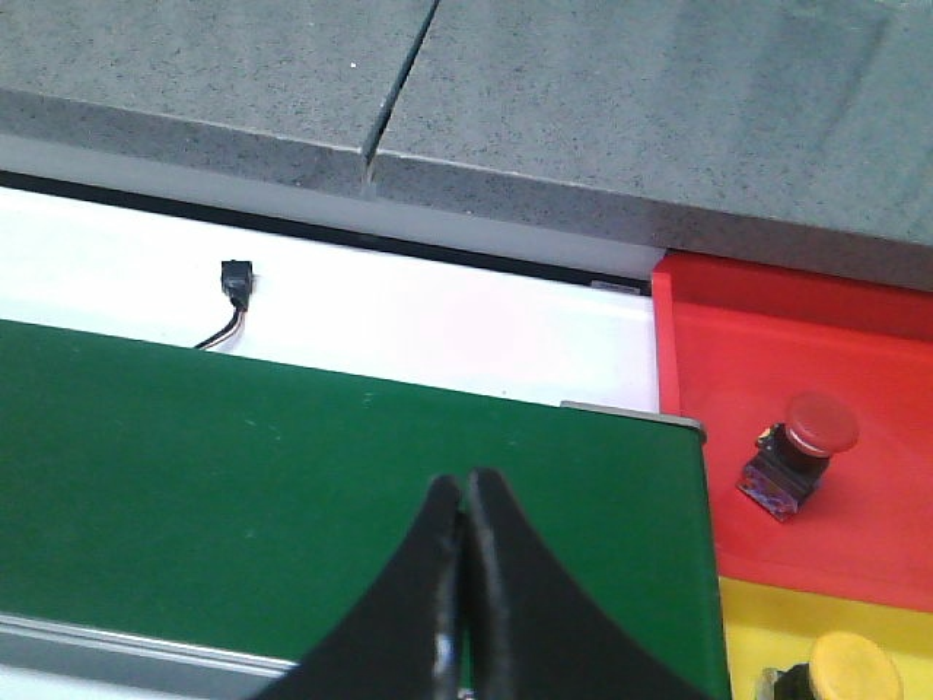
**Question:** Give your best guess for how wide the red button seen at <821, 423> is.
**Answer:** 3.7 cm.

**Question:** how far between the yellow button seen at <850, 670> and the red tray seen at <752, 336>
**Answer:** 27.5 cm.

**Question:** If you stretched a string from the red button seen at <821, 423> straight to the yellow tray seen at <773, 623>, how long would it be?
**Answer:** 10.8 cm.

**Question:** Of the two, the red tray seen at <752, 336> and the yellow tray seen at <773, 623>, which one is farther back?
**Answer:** The red tray.

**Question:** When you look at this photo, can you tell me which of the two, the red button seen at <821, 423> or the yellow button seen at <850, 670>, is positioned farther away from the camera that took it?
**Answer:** The red button.

